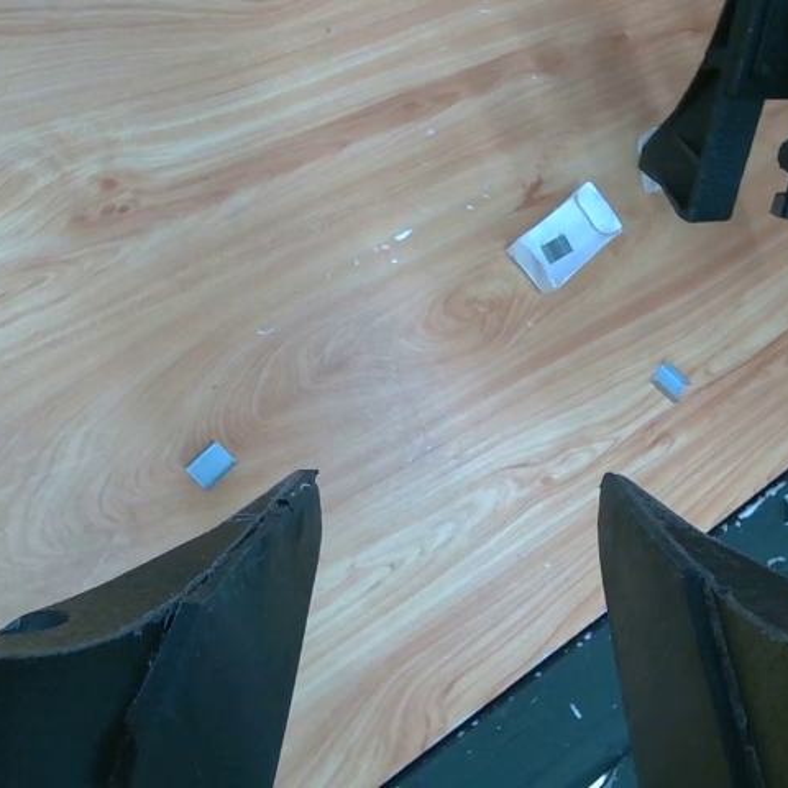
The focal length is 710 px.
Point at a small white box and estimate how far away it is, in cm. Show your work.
Position in the image: (580, 229)
Opposite edges: (548, 215), (587, 262)
Size in pixels = sqrt((587 - 548)^2 + (262 - 215)^2) = 61 px
Physical size: about 3.1 cm
Depth = focal length * physical size / size in pixels = 710 * 3.1 / 61 = 36.1 cm
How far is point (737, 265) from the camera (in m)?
0.408
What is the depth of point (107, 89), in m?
0.289
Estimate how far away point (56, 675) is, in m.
0.051
